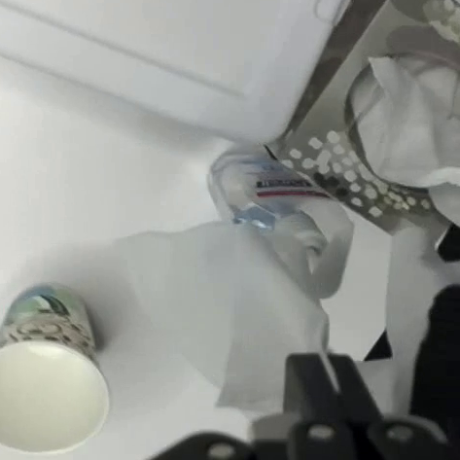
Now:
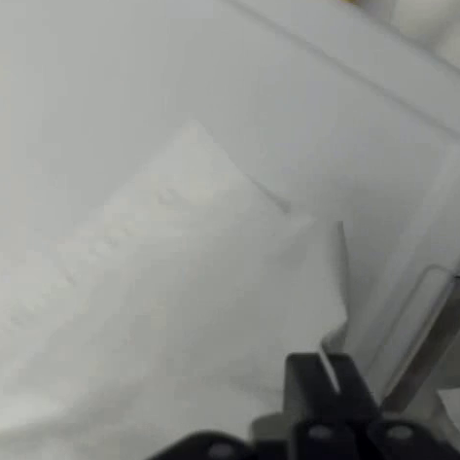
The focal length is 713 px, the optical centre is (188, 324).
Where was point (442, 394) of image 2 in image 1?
[371, 60]
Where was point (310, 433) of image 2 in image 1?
on the gripper
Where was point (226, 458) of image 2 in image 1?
on the gripper
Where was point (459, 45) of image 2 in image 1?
out of view
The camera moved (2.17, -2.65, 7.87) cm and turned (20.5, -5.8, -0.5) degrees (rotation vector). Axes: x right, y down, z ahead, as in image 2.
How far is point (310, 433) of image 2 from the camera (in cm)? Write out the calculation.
In image 1: it moves with the camera, so can't triangulate
Depth ≈ 12.7 cm
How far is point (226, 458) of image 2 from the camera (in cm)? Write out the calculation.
In image 1: it moves with the camera, so can't triangulate
Depth ≈ 11.8 cm
